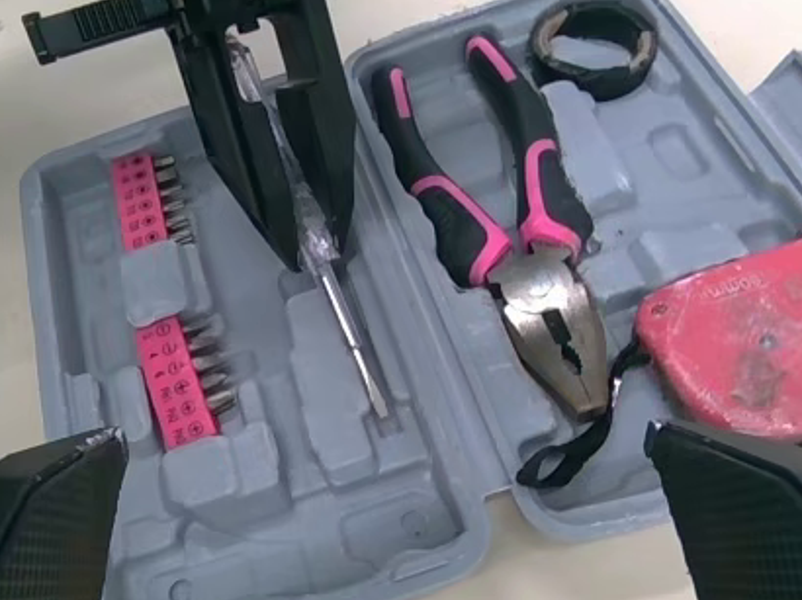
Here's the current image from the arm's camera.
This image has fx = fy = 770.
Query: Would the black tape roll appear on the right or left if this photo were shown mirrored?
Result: left
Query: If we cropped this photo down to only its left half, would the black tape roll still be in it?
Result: no
